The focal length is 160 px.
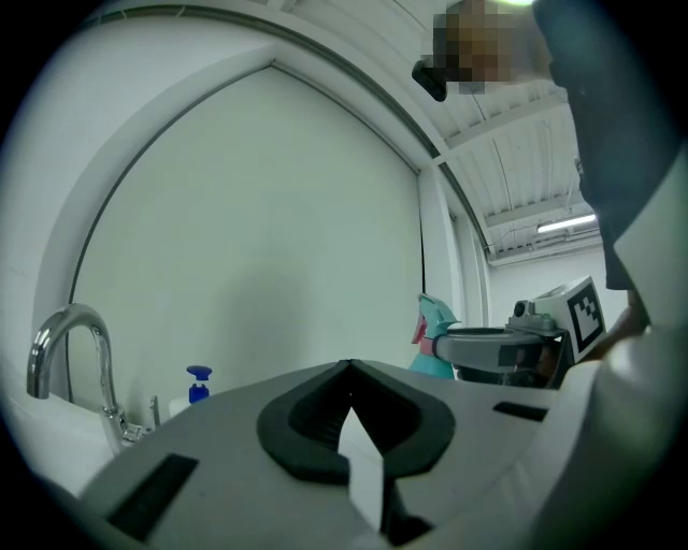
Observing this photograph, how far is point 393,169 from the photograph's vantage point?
1.082 metres

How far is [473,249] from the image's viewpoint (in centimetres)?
164.7

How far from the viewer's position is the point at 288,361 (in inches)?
16.90

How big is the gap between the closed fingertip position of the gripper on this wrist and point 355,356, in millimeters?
537

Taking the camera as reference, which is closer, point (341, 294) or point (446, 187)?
point (341, 294)

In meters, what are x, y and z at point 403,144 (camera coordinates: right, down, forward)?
(0.501, -1.139, 1.124)

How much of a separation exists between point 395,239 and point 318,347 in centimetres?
70.0

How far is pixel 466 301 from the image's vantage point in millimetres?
1561

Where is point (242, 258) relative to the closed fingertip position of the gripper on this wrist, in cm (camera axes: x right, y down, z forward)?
(-28.8, -10.3, 28.7)

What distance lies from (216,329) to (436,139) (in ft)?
6.330

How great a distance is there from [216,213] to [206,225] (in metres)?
0.044

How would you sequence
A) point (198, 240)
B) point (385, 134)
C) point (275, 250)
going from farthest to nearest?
point (385, 134), point (275, 250), point (198, 240)

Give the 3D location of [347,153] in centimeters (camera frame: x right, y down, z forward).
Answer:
(1.3, -68.1, 76.7)

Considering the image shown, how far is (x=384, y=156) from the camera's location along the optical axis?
3.399 ft

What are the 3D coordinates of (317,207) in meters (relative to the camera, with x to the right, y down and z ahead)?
(-0.105, -0.261, 0.583)

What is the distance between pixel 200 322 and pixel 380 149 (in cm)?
141.2

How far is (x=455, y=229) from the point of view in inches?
72.29

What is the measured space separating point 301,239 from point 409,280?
668 millimetres

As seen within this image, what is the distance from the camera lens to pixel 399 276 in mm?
856

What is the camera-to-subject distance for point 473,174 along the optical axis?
1.455 m

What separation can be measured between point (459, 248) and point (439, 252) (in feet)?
3.343

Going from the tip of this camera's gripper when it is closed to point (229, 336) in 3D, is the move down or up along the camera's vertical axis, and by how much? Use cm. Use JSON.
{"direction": "down", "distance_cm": 9.9}

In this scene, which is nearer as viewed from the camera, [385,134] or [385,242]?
[385,242]

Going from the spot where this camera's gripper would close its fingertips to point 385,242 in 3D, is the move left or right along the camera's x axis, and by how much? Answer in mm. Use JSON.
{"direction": "right", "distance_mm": 201}

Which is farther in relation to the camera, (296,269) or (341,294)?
(341,294)

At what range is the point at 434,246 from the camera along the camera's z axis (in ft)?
3.618

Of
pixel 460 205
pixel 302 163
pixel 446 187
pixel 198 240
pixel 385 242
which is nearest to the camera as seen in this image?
pixel 198 240
